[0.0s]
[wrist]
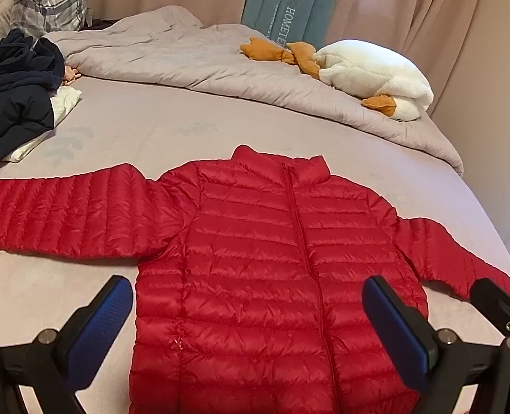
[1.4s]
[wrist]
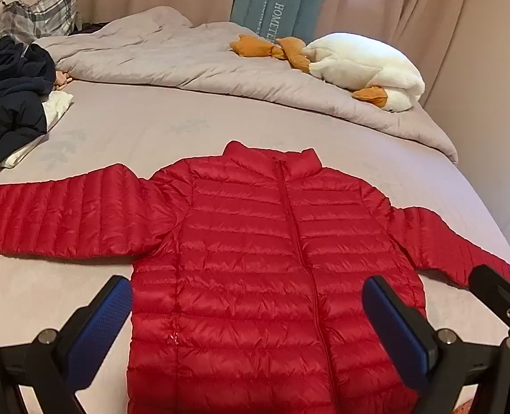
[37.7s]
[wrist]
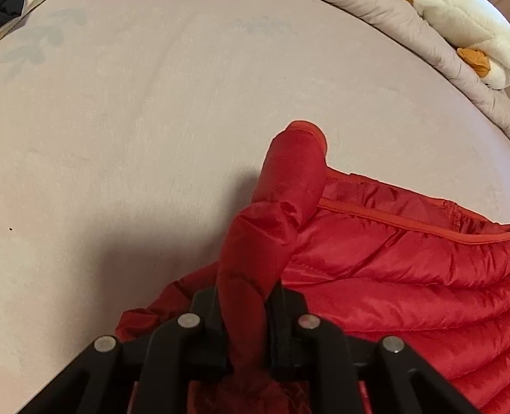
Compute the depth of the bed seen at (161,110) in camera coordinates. 203 mm
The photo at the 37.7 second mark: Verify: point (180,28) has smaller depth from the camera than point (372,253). nope
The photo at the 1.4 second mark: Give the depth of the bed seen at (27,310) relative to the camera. 231 mm
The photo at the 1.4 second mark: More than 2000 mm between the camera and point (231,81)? nope
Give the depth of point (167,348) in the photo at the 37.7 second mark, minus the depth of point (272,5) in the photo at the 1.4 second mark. -1084 mm
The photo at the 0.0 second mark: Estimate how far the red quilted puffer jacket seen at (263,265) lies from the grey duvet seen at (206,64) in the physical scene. 664 mm
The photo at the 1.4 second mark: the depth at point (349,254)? 381 mm
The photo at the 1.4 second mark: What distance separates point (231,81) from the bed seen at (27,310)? 740 mm
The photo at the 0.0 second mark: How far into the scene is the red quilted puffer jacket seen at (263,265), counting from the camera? 340 mm
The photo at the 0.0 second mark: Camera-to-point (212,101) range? 711 mm
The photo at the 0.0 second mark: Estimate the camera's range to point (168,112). 622 mm
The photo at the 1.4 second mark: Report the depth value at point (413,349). 65 mm
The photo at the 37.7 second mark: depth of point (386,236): 158 mm
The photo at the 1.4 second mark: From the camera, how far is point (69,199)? 335 mm
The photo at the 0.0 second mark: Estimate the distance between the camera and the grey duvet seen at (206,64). 742 mm
